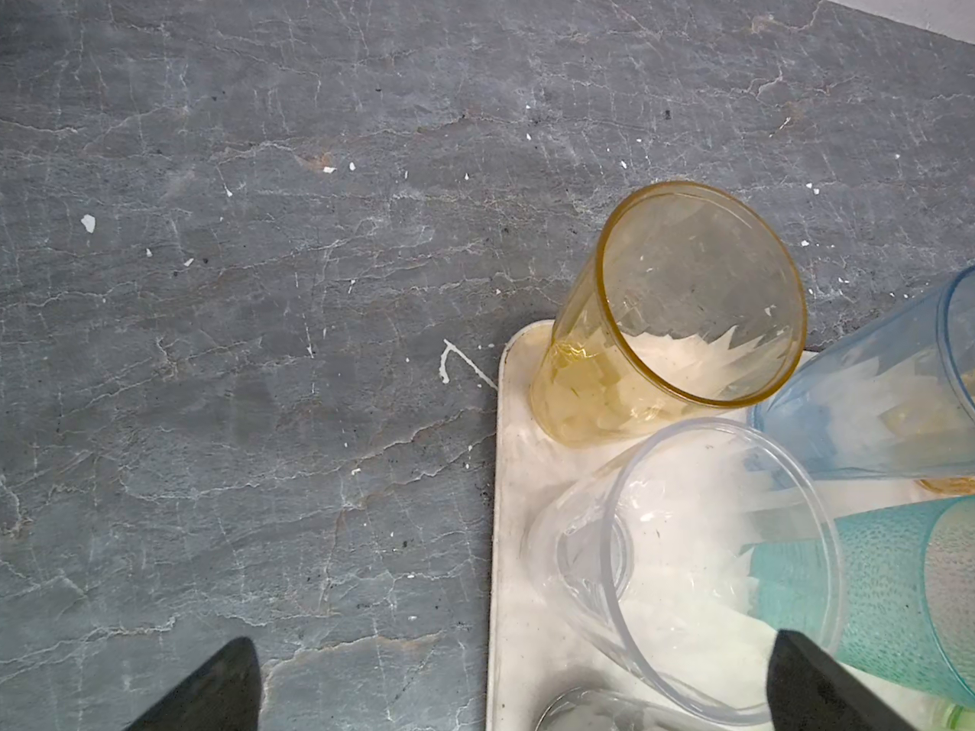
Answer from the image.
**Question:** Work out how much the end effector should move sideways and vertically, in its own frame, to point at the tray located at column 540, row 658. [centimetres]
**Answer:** 1.4 cm to the right and 15.3 cm down

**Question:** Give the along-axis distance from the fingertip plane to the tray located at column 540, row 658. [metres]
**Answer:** 0.116 m

